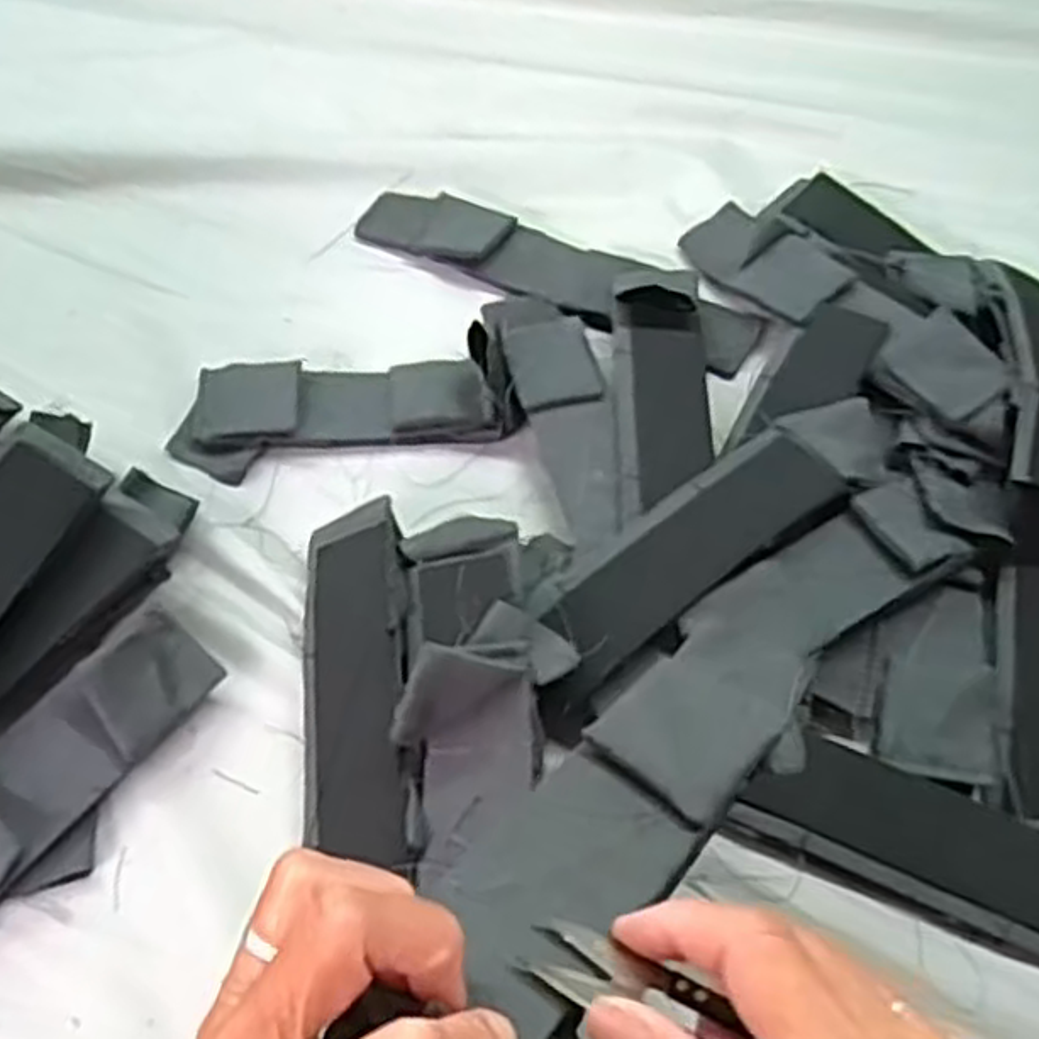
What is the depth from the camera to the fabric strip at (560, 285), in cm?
60.7
